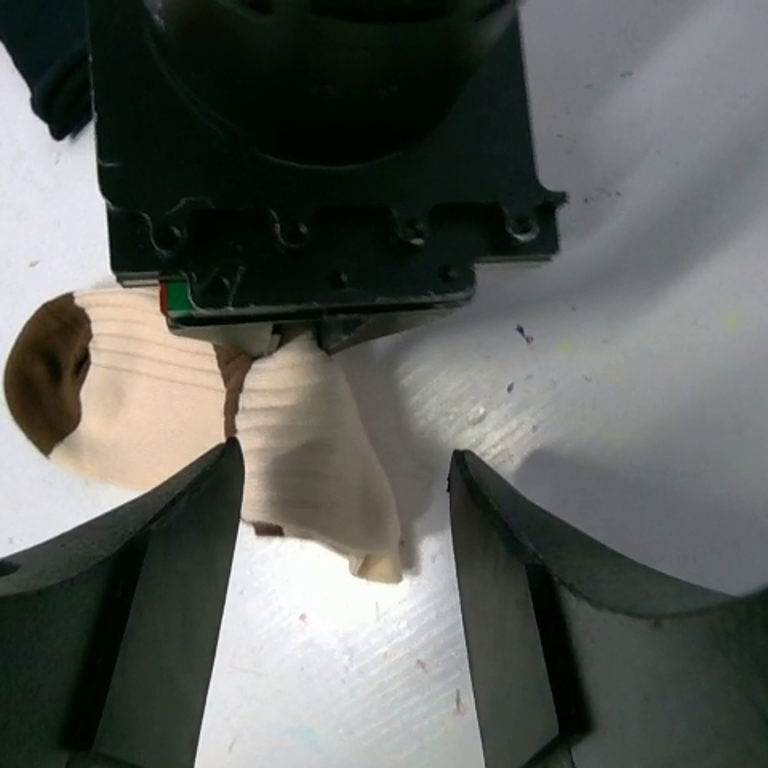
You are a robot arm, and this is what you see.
Operator: After going 8 cm forward, am I still short of the black sock? (Y/N)
Robot: Y
Operator: How should I move, left or right, to get my gripper in line with the black sock?
Robot: Left
